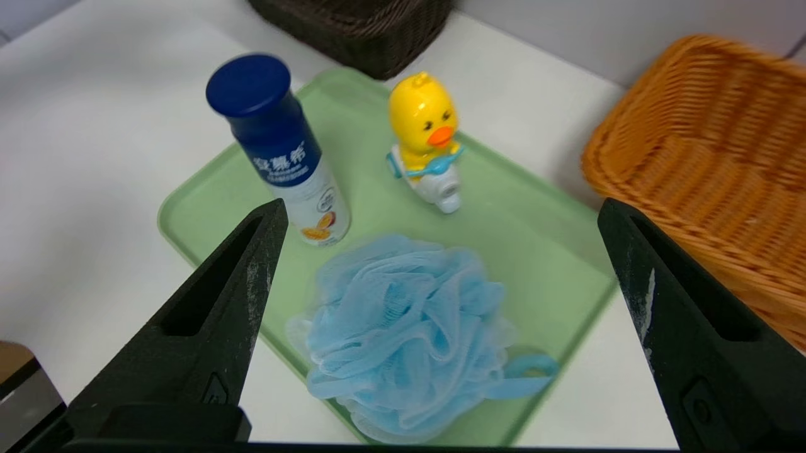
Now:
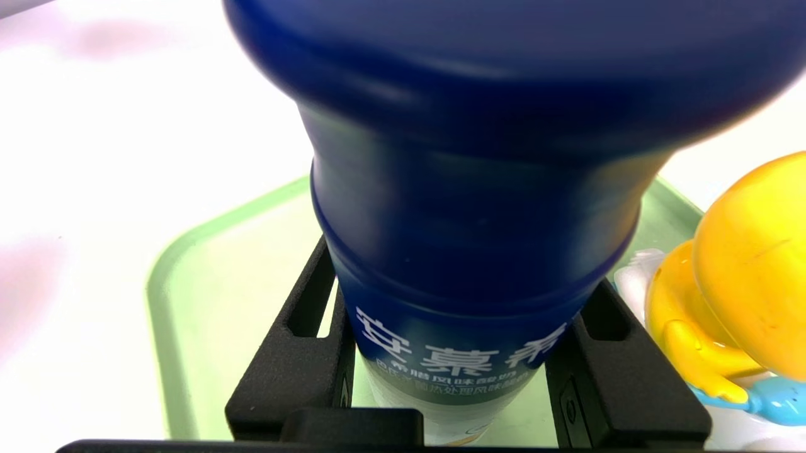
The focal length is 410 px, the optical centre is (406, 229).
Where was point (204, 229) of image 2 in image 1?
[175, 195]
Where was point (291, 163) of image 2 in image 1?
[212, 147]
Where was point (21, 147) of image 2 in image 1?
[1, 190]
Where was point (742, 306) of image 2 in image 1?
[398, 133]
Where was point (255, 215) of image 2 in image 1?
[203, 180]
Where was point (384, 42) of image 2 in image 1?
[264, 86]
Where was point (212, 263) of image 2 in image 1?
[188, 211]
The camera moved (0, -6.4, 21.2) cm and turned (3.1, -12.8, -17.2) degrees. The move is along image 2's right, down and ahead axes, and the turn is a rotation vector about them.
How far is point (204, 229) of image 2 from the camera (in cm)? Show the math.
Same point in image 1: (175, 195)
Lens distortion: small
With the camera's turn undone = (175, 195) rotated by (-3.1, 12.8, 17.2) degrees = (298, 171)
Parallax in x = 298 − 204 = 94 px
Pixels from centre = 298 − 406 = -108 px
Depth = (focal length × move right − pixels from centre × move ahead) ÷ parallax = (410 × 0 − (-108) × 21.2) ÷ 94 = (0 − (-2289.6)) ÷ 94 = 2289.6 ÷ 94 = 24.4 cm
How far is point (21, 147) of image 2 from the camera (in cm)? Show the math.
Same point in image 1: (1, 190)
Lens distortion: small
With the camera's turn undone = (1, 190) rotated by (-3.1, 12.8, 17.2) degrees = (173, 130)
Parallax in x = 173 − 21 = 152 px
Pixels from centre = 173 − 406 = -233 px
Depth = (focal length × move right − pixels from centre × move ahead) ÷ parallax = (410 × 0 − (-233) × 21.2) ÷ 152 = (0 − (-4939.6)) ÷ 152 = 4939.6 ÷ 152 = 32.5 cm
